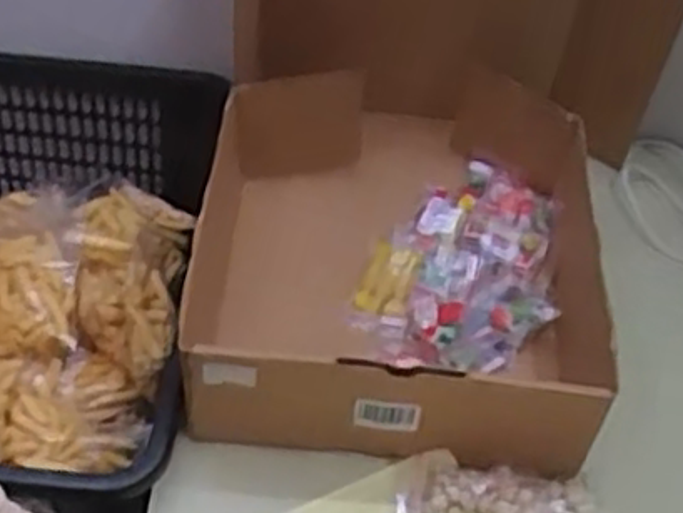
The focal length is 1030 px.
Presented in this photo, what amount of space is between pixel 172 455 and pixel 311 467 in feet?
0.303

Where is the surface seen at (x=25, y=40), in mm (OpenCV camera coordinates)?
(-277, -189, 894)

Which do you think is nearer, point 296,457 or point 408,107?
point 296,457

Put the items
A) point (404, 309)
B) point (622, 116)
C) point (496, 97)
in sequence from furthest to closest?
point (622, 116) → point (496, 97) → point (404, 309)

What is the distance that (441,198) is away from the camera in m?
0.847

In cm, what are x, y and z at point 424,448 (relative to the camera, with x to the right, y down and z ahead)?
(5.5, 12.7, 68.9)

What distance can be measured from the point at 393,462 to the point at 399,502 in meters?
0.032

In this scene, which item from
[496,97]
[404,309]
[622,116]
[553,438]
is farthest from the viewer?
[622,116]

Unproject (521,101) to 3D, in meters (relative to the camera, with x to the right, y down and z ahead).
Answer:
(0.144, -0.124, 0.835)

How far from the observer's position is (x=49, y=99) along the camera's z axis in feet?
3.031

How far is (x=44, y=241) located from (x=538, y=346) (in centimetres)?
41.7

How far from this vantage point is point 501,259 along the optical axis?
0.802 meters

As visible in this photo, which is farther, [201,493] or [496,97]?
[496,97]

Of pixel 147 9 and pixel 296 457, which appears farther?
pixel 147 9

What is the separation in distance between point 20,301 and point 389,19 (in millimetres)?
381

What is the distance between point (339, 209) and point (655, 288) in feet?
0.868

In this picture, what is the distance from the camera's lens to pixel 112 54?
89.5 cm

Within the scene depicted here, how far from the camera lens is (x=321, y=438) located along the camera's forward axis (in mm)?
706

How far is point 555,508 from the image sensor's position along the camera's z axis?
0.657 metres

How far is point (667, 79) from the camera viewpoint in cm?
89.8

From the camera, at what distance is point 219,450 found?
2.263ft

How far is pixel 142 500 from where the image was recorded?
0.635 meters

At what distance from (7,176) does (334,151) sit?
1.090 feet
